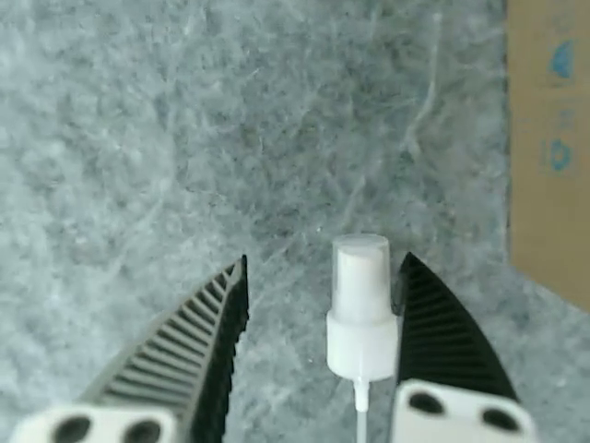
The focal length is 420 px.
Q: distance from camera to pixel (235, 306), in centimeters? Round it. Write numbers in words.
A: Eleven centimetres
Q: Camera distance of pixel (182, 45), in centimeters? Round it. Write numbers in words.
A: Twelve centimetres
Q: How far is pixel (517, 90) located from pixel (235, 306), in centimeters? Round it. Write numbers in words.
A: Ten centimetres
Q: What's the depth to pixel (517, 90), in centimeters? Round it. Write numbers in words.
A: Twelve centimetres
Q: Which is the more faraway one, pixel (345, 291) or pixel (38, 408)?
A: Pixel (38, 408)
Q: Give me the depth of pixel (12, 360). (in centimeters) Round it. Write numbers in words.
A: Fourteen centimetres
Q: How far is pixel (323, 122) from where the picture was taken, in centimeters? Round it. Write numbers in words.
A: Twelve centimetres
